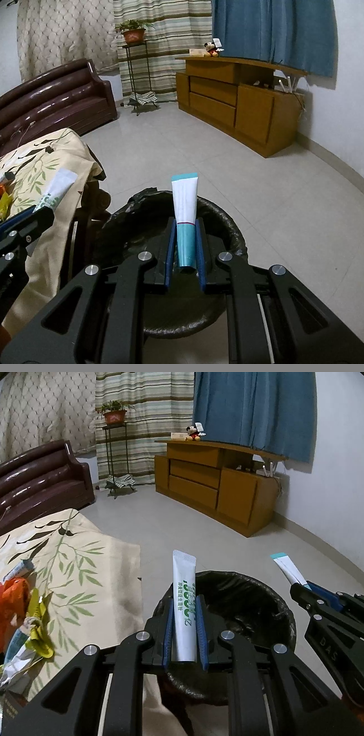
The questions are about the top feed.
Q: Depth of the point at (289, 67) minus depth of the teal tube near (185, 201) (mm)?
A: 850 millimeters more distance.
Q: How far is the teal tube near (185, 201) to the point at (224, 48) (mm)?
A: roughly 1998 millimeters
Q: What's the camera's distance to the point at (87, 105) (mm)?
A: Its depth is about 1650 millimeters.
